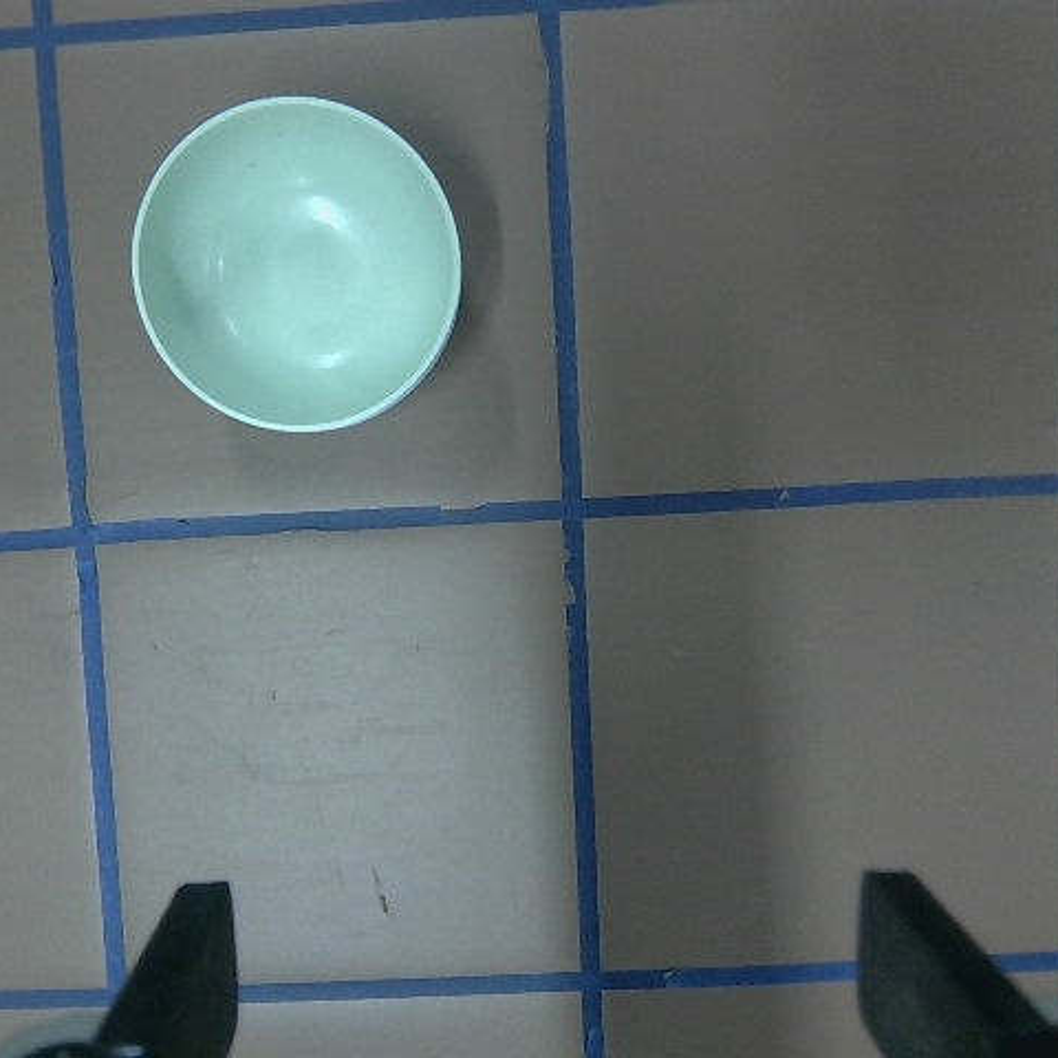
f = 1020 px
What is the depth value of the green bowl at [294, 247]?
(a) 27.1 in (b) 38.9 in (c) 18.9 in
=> (c) 18.9 in
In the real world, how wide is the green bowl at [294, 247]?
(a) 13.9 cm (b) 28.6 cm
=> (a) 13.9 cm
